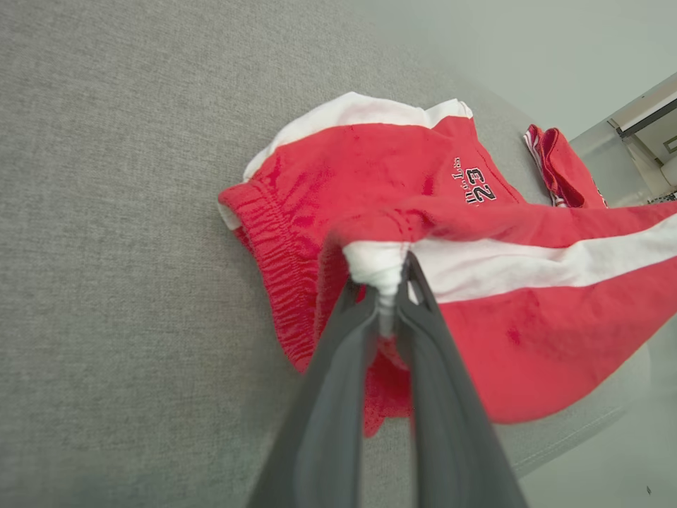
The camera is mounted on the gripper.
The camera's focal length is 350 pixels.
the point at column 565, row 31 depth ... 70.8 centimetres
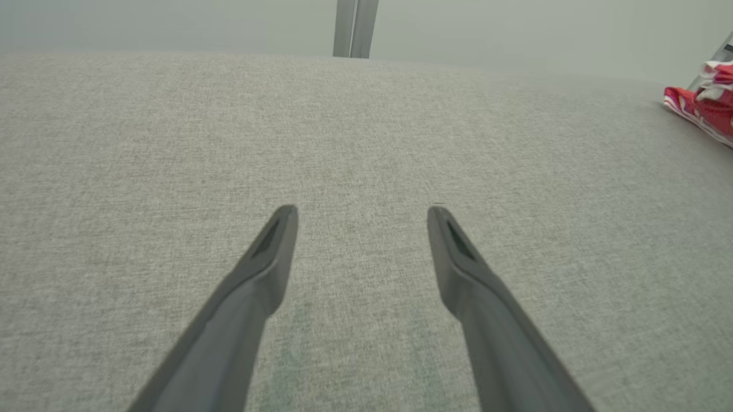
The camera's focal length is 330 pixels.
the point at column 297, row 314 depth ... 13.4 centimetres
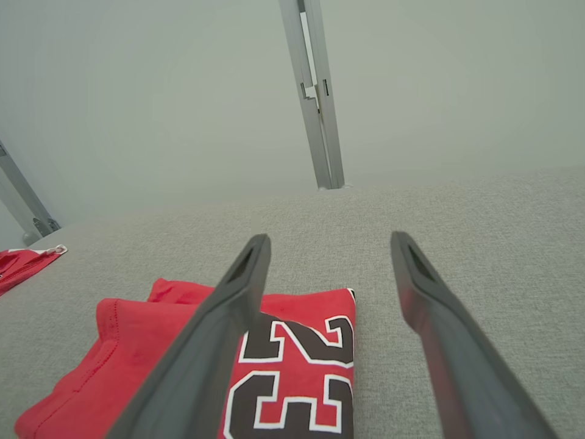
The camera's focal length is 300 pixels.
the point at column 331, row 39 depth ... 63.1 centimetres
